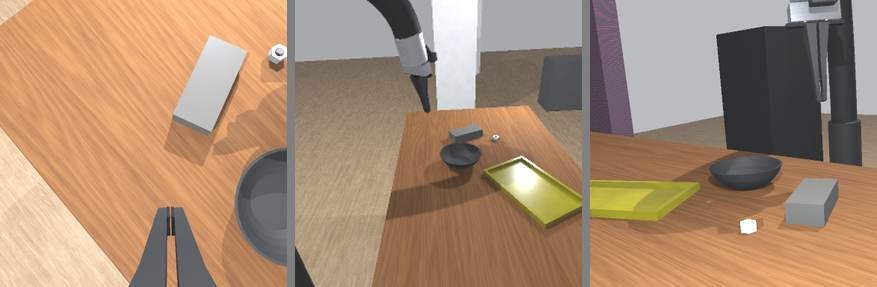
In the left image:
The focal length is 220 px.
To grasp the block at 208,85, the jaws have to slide right.
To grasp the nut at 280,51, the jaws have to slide right.
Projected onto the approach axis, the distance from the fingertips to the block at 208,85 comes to 5.0 inches.
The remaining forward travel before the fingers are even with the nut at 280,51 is 6.4 inches.
